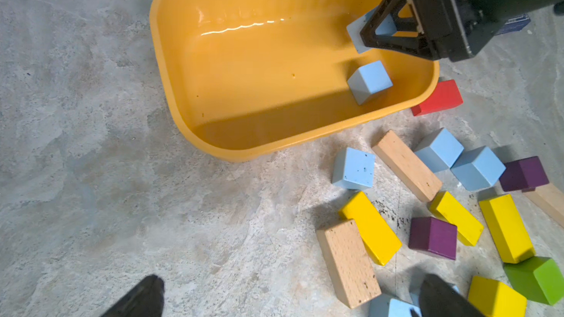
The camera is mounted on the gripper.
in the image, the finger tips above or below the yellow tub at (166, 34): below
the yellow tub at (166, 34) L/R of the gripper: left
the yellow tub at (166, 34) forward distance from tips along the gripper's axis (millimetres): 172
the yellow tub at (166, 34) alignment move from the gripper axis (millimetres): left by 106; up by 61
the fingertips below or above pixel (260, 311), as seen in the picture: above
